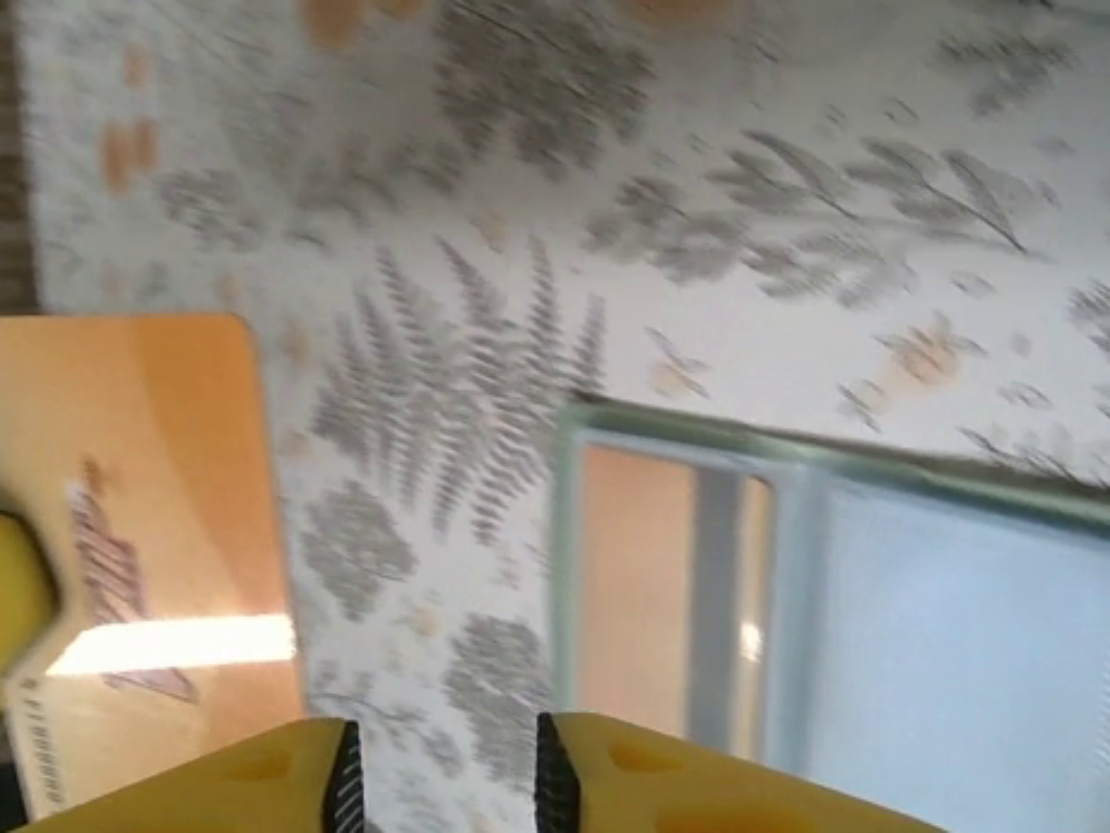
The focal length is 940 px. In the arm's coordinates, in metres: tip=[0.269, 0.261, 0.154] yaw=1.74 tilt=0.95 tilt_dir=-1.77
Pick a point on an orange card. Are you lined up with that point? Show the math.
Orange card: pixel (111, 424)
Spot straight below the gripper: (1023, 513)
Gap right in the image ≈ -0.045 m
Gap up in the image ≈ 0.030 m
Image right, in the arm's axes = (cos(yaw), sin(yaw)) = (cos(1.74), sin(1.74)) = (-0.168, 0.986)
Image up, in the arm's axes = (-sin(yaw), cos(yaw)) = (-0.986, -0.168)
Move = gap right × image right + gap up × image up = -0.045 × (-0.168, 0.986) + 0.030 × (-0.986, -0.168) = (-0.022, -0.049) m
Target = tip + move = (0.269, 0.261) + (-0.022, -0.049) = (0.247, 0.212) m
Length of the move = √((-0.022)² + (-0.049)²) = 0.054 m
Lined up (within 0.02 m)? 0.054 ≥ 0.02, so no
